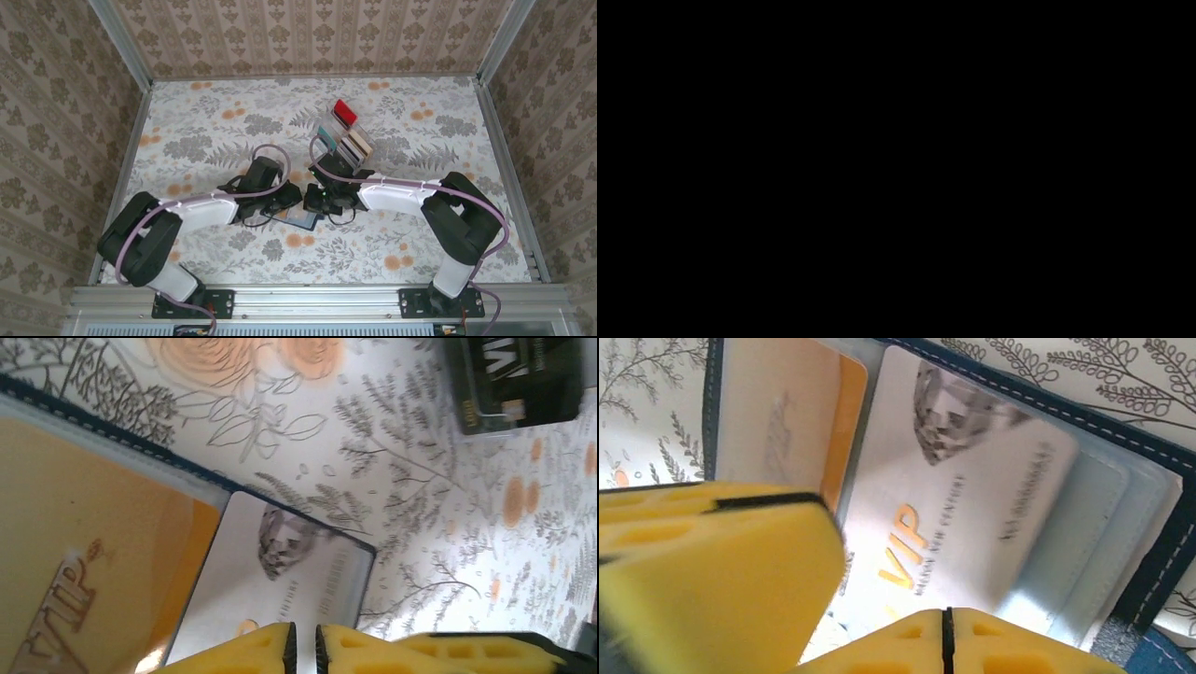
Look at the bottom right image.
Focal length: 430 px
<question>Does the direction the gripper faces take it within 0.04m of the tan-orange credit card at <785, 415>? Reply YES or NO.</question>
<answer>NO</answer>
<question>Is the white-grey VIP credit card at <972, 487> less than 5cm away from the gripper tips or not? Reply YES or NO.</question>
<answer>YES</answer>
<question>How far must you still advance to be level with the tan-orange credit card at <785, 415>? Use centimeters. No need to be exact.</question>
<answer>It's 6cm.</answer>
